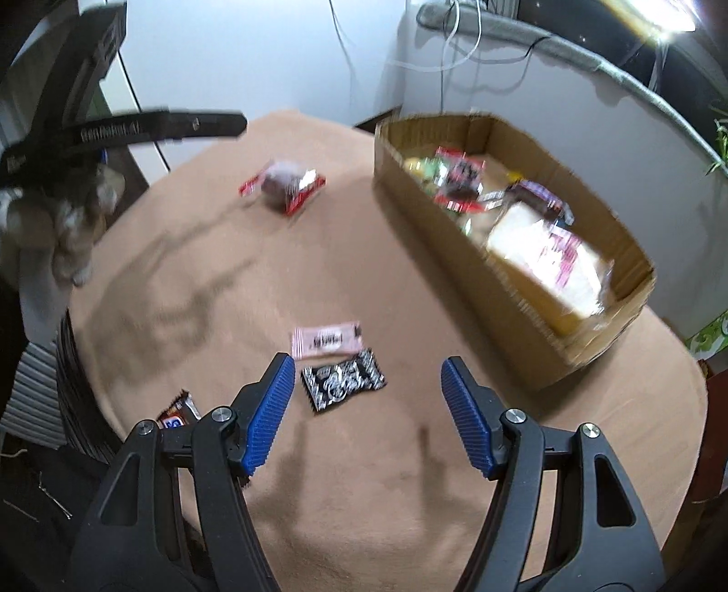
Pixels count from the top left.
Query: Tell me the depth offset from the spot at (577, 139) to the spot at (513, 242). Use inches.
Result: Approximately -8.8 inches.
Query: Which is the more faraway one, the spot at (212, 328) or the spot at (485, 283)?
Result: I think the spot at (212, 328).
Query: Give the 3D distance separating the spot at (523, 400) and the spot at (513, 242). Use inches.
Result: Estimated: 4.6 inches.
